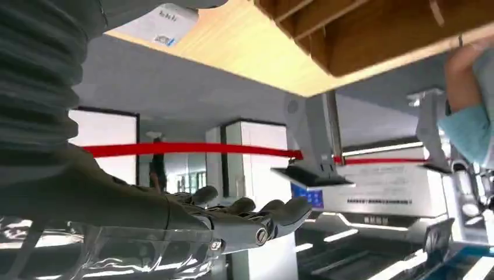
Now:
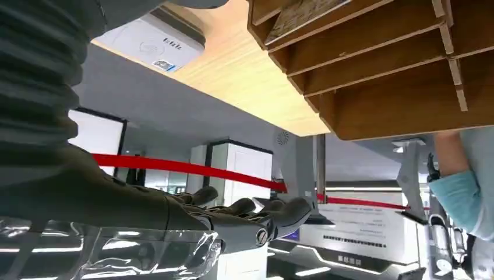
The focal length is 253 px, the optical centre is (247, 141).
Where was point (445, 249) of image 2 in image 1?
[470, 194]
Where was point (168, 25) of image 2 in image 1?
out of view
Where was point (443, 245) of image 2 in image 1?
[468, 189]
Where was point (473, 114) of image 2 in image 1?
[452, 24]
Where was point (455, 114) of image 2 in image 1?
[436, 28]
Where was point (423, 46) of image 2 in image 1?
out of view
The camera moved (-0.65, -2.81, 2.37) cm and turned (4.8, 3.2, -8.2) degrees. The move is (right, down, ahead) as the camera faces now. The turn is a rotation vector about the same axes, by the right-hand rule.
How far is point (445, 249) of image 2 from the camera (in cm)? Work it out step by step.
In image 1: (470, 194)
Lens distortion: small
With the camera's turn undone = (470, 194) rotated by (-4.8, -3.2, 8.2) degrees = (440, 244)
Disparity in x = 440 − 445 = -5 px, too small to triangulate
Depth by eye ≈ 181.3 cm
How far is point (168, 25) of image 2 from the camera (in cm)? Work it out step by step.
In image 1: out of view, so can't triangulate
Depth by eye ≈ 26.9 cm
